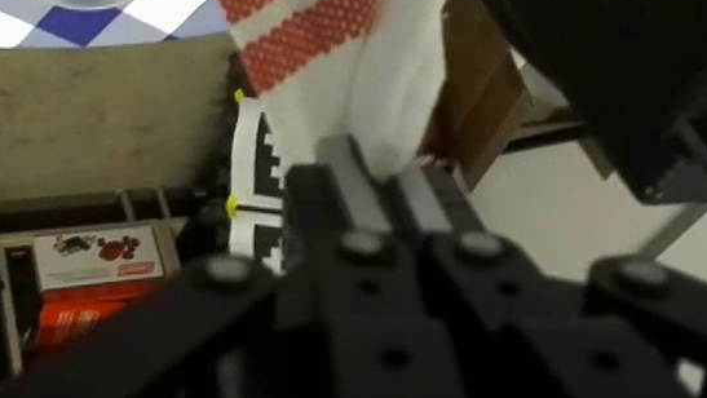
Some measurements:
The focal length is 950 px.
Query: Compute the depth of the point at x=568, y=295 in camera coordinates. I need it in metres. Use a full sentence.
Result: The point at x=568, y=295 has a depth from the camera of 0.13 meters.
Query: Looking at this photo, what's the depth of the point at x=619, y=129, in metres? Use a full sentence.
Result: In camera coordinates, the point at x=619, y=129 has a depth of 1.30 meters.
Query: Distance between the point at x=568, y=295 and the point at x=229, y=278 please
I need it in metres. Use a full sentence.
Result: The point at x=229, y=278 lies at a distance from the point at x=568, y=295 of about 0.04 meters.
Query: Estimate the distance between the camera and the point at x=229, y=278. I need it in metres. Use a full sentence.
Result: Looking through the camera, the point at x=229, y=278 is about 0.12 meters away.
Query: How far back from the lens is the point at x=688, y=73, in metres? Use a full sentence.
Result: The camera depth at the point at x=688, y=73 is 1.20 meters.
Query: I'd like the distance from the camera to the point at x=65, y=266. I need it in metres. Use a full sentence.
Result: The point at x=65, y=266 sits 1.70 meters from the camera.
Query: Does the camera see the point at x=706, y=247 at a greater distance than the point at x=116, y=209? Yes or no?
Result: no
